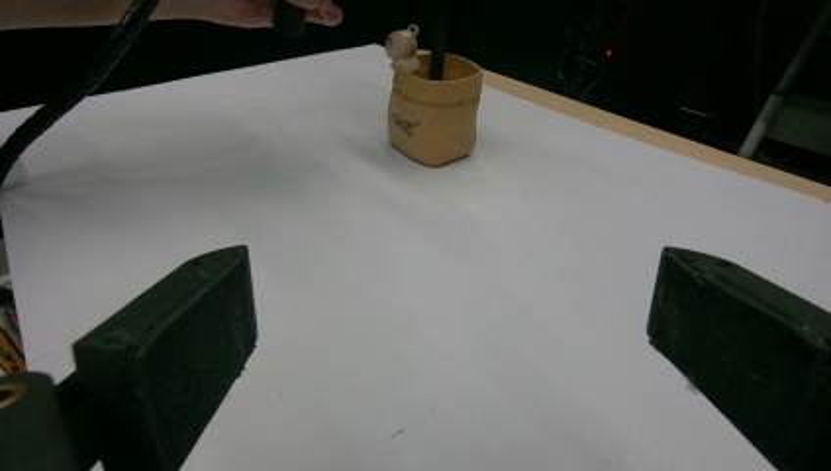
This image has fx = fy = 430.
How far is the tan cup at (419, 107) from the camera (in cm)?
37.5
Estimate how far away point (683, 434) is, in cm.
18.8
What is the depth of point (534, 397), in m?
0.201
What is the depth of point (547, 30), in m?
1.625
